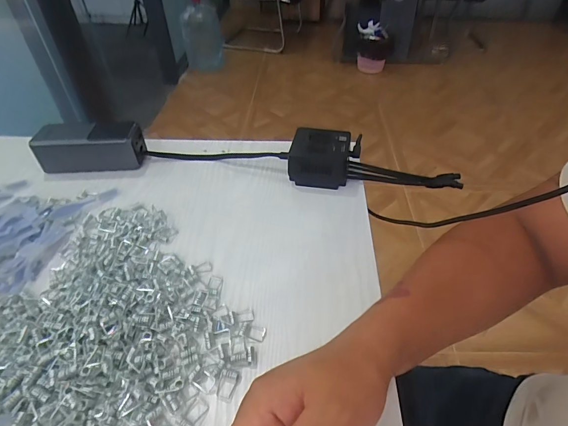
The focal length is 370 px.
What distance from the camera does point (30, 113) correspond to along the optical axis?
70.12 inches

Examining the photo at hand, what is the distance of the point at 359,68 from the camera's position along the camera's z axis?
8.458 ft

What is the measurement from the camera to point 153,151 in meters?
0.553

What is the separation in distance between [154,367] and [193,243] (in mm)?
145

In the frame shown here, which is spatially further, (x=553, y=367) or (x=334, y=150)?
(x=553, y=367)

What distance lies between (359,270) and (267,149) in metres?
0.271

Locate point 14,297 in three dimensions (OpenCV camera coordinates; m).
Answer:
(-0.258, 0.081, 0.380)

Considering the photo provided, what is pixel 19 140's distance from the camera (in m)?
0.584

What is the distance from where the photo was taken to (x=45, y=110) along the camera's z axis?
179.9 centimetres

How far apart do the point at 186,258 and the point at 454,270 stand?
27.4 centimetres

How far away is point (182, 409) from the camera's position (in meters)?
0.296

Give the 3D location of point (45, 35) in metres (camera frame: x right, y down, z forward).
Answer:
(-0.763, -0.573, 1.239)

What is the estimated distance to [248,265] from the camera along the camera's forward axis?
40.3cm

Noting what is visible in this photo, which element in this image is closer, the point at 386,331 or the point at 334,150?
the point at 386,331

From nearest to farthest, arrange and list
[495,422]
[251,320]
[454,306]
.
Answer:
1. [454,306]
2. [251,320]
3. [495,422]

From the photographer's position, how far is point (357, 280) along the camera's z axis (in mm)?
388

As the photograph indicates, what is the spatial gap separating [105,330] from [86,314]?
30 millimetres

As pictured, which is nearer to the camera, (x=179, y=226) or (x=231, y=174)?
(x=179, y=226)

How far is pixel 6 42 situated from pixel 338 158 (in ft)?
6.162

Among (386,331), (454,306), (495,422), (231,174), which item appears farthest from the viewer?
(231,174)

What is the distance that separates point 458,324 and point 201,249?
0.891ft

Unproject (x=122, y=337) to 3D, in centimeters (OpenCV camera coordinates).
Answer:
(-13.7, 10.7, 33.1)

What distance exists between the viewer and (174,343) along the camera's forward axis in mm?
334
